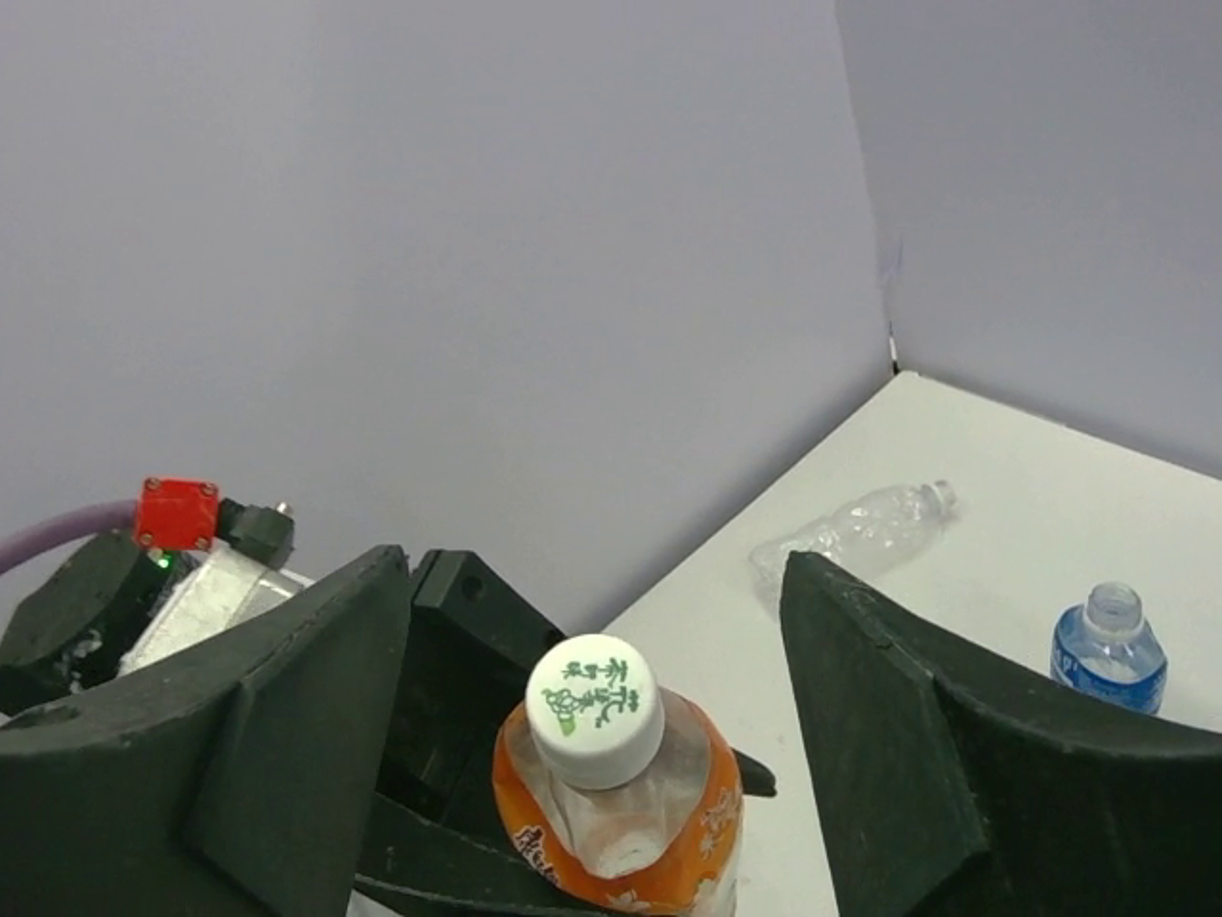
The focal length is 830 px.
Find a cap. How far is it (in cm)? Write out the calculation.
Location: (594, 711)
Opposite edges: (570, 638), (619, 783)
Span in pixels = sqrt((619 - 570)**2 + (783 - 638)**2) = 153 px
Physical span ~ 3.3 cm
Distance = focal length * physical span / span in pixels = 830 * 3.3 / 153 = 17.9 cm
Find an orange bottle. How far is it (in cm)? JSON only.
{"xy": [617, 788], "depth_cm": 19.0}
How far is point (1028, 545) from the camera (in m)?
0.771
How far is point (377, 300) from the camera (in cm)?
60.8
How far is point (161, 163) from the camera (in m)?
0.498
